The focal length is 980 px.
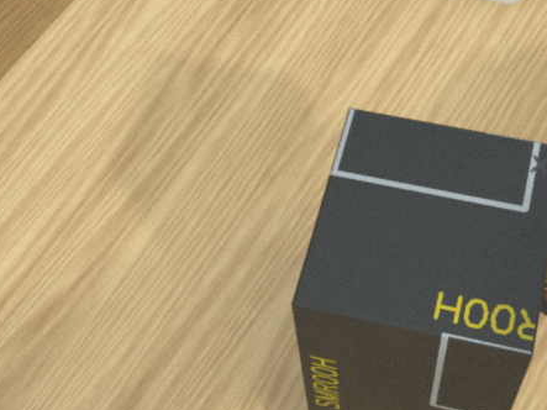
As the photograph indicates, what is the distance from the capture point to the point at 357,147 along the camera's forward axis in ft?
0.917

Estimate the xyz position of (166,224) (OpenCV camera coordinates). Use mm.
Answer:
(-56, 10, 510)

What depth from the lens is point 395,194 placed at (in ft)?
0.887

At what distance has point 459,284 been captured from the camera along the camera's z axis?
0.255 meters

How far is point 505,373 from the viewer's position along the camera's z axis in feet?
0.847

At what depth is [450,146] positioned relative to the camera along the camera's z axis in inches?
10.91

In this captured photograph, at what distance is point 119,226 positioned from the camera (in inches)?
20.15

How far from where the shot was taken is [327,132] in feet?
1.742

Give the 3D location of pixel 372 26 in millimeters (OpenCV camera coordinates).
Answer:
(57, -103, 566)

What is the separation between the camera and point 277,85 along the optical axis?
55.0 centimetres

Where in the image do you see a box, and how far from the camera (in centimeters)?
(421, 308), 25.2 centimeters
